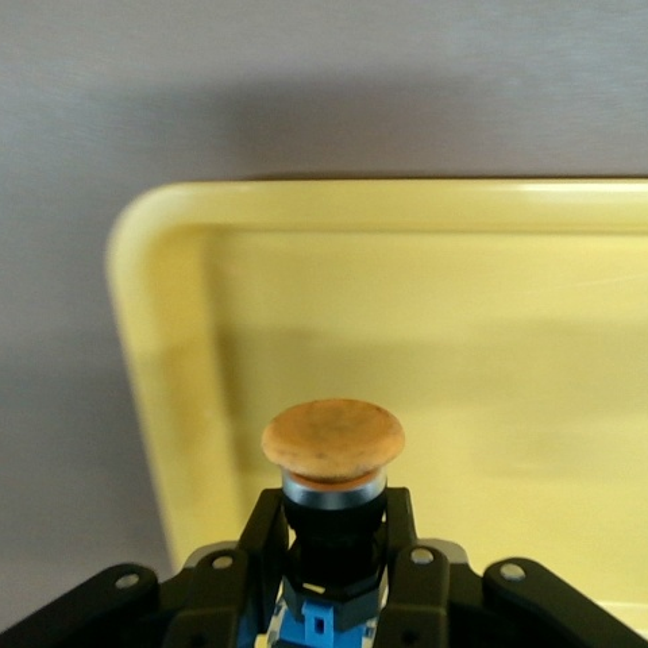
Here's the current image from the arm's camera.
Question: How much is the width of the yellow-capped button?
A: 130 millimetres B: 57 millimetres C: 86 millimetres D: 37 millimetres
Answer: D

